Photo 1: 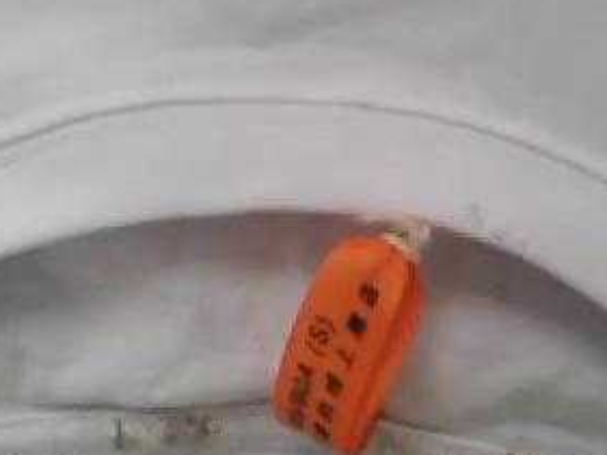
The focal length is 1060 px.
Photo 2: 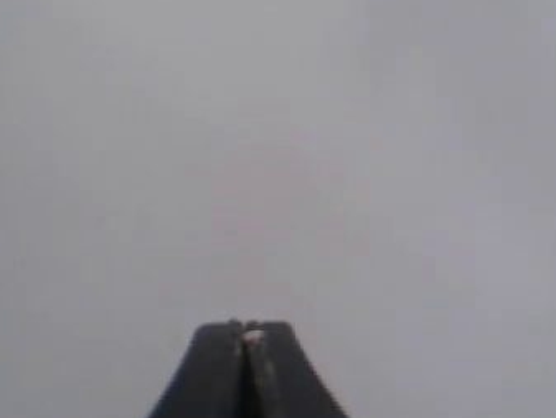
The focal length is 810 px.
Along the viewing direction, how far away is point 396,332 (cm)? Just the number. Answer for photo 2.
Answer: 52.2
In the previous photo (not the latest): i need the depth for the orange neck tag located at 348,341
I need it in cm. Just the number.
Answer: 15.5
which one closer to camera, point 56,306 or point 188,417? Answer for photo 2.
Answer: point 188,417
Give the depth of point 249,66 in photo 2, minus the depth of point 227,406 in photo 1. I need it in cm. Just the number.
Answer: 27.3
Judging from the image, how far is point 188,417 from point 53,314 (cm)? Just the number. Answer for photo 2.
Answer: 35.2
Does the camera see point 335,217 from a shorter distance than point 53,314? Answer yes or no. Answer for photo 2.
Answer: No
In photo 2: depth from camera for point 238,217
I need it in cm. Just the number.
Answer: 46.8
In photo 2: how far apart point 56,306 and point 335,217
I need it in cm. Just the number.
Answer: 17.3
